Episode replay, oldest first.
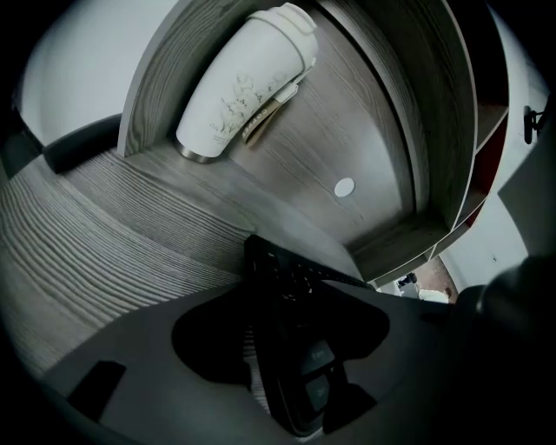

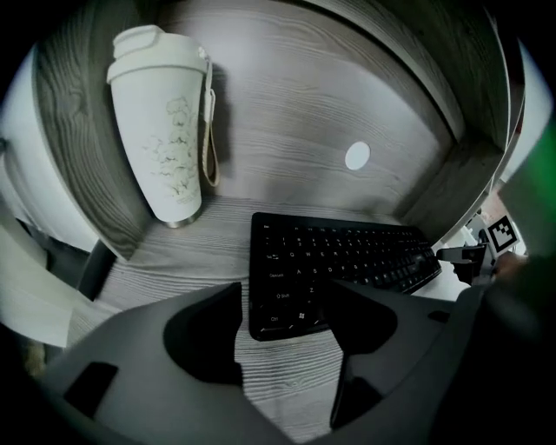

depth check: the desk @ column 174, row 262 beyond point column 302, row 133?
No.
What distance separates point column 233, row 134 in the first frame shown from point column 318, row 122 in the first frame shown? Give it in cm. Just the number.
13.4
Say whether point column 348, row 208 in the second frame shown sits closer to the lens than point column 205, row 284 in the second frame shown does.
No.
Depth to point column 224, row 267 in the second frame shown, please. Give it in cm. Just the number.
13.0
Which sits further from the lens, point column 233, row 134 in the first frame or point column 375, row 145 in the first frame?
point column 375, row 145 in the first frame
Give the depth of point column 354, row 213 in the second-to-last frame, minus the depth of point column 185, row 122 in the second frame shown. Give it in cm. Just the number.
24.2
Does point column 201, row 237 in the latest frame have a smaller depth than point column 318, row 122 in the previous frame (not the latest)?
Yes.
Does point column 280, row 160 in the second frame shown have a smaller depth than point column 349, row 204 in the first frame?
Yes.
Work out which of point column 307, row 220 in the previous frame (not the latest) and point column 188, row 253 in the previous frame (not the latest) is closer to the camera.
point column 188, row 253 in the previous frame (not the latest)
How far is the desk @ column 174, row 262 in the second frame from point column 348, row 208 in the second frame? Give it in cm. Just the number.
31.1
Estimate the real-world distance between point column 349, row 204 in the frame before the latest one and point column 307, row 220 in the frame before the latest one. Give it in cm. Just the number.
11.2
